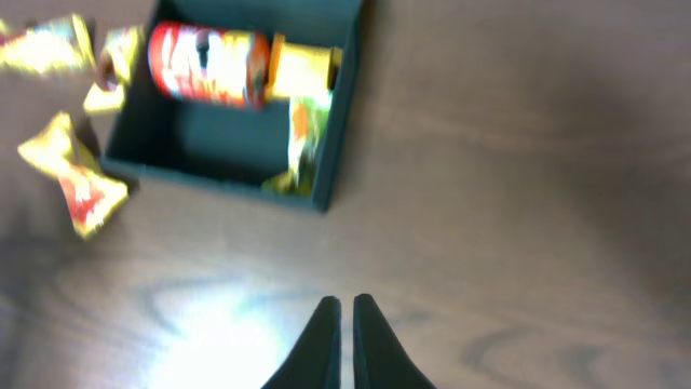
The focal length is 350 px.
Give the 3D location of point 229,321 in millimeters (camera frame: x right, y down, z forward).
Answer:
(-113, 129, 349)

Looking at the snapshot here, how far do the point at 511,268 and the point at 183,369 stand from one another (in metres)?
0.338

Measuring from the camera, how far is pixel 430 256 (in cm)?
35.0

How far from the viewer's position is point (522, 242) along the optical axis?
1.136 ft

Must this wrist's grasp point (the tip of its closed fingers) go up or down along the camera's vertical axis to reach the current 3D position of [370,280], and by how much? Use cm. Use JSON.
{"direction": "down", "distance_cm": 5.2}

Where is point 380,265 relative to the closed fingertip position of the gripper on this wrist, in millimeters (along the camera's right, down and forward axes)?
(39, 37, 256)

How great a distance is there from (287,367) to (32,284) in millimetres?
451

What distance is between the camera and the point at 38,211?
0.384 m

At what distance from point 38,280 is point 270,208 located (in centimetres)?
26.0

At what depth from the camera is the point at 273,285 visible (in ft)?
1.159

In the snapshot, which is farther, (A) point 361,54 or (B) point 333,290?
(A) point 361,54

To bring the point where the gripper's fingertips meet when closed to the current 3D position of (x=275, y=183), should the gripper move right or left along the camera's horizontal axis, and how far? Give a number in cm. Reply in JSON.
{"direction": "left", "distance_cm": 6.4}

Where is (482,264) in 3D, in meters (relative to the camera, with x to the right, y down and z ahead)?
(0.138, 0.070, 0.345)

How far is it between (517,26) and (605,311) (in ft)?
1.022

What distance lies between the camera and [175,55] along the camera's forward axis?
331 millimetres

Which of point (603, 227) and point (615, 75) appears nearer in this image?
point (603, 227)

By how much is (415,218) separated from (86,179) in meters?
0.336

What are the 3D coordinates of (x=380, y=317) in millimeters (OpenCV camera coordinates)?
(9, 28, 79)

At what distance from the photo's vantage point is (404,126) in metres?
0.378

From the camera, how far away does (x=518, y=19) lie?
394mm

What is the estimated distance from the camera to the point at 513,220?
0.351m

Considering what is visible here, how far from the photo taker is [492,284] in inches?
13.40

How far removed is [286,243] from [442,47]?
0.909ft

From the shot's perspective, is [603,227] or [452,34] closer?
[603,227]

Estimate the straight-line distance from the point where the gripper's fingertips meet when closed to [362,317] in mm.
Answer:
19
